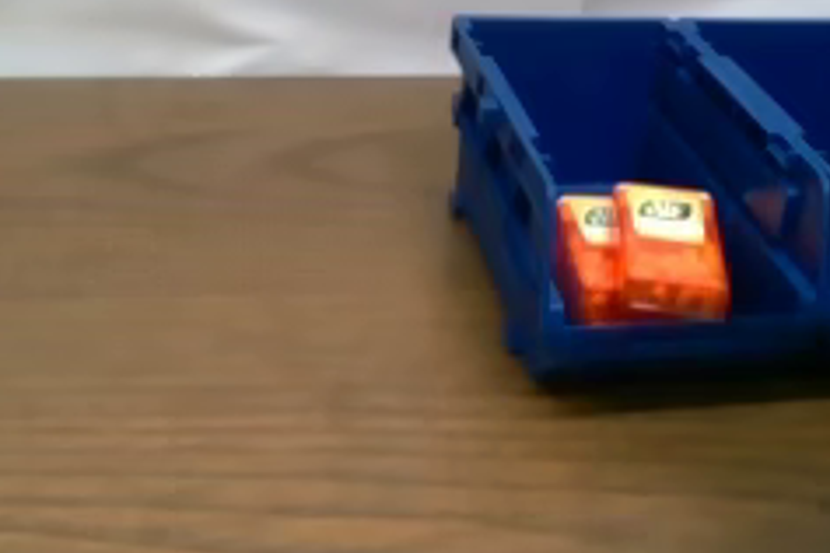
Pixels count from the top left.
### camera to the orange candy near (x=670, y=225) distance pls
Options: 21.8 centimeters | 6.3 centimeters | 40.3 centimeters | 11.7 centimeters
40.3 centimeters

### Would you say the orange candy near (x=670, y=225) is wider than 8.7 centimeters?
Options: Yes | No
No

